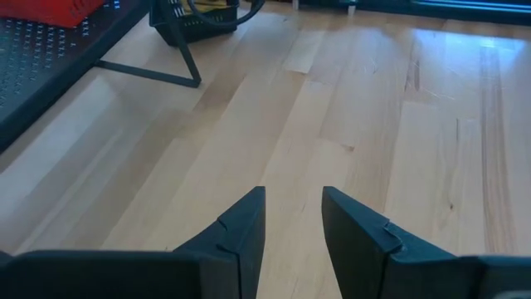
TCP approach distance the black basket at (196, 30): 42 centimeters.
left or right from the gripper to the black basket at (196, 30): Left.
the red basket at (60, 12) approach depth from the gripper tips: 19 centimeters.
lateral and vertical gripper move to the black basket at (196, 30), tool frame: Left 14 centimeters, up 10 centimeters.
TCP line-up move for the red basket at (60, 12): Left 21 centimeters, up 9 centimeters.
